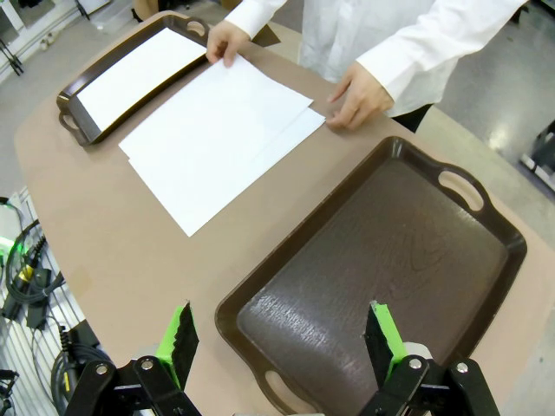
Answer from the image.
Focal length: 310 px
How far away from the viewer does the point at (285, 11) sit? 215.5 centimeters
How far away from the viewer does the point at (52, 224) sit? 49.1 centimeters
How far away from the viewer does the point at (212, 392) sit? 36.2 centimeters
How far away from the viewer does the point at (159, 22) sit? 69.2 centimeters
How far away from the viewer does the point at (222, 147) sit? 51.1 centimeters
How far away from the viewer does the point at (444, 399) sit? 8.1 centimeters
